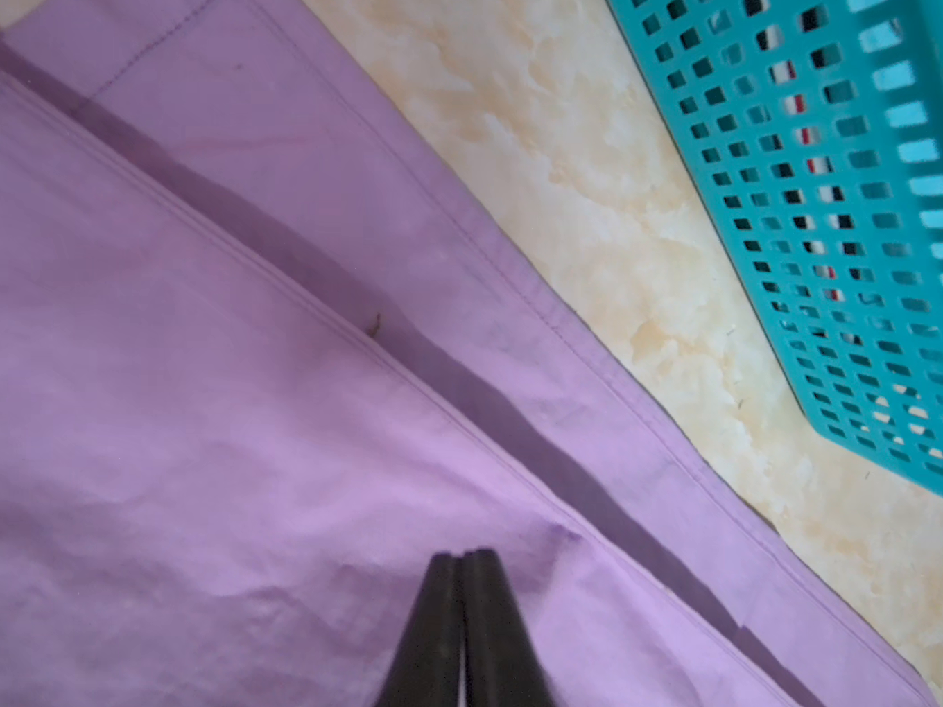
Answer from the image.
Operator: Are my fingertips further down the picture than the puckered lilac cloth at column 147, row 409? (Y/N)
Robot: Y
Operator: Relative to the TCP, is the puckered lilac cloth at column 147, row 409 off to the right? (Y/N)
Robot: N
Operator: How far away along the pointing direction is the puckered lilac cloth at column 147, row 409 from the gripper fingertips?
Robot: approx. 0.035 m
